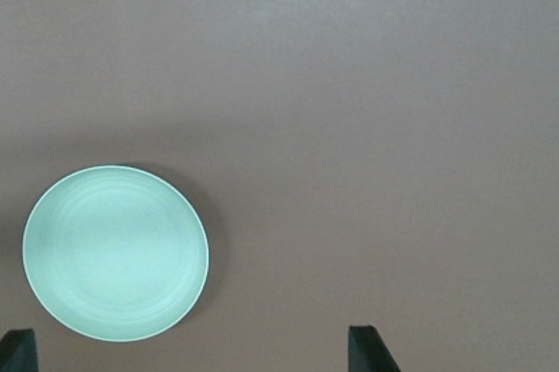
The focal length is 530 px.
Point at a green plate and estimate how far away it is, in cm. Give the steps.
Location: (116, 252)
Edges: (50, 188), (182, 320)
Size in pixels = √((182 - 50)² + (320 - 188)²) = 187 px
True size ≈ 22.6 cm
Depth = focal length · true size / size in pixels = 530 · 22.6 / 187 = 64.1 cm
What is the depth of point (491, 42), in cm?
60.4
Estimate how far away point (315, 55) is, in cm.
61.0
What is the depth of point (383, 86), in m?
0.61
